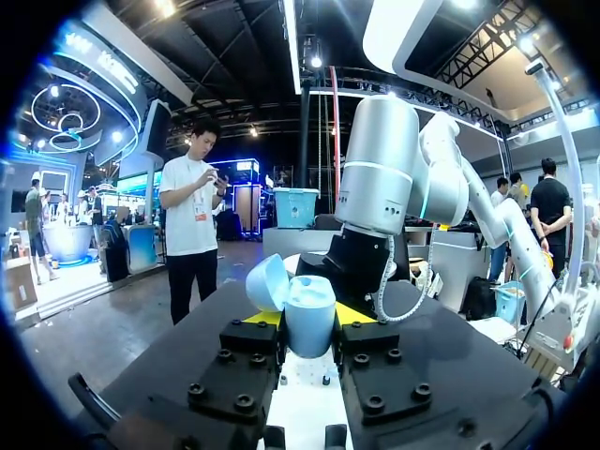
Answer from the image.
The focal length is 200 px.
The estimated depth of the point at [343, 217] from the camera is 24 cm.
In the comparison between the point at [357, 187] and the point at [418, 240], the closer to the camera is the point at [357, 187].
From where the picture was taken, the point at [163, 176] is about 90 cm away.
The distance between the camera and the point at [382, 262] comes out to 25 cm.
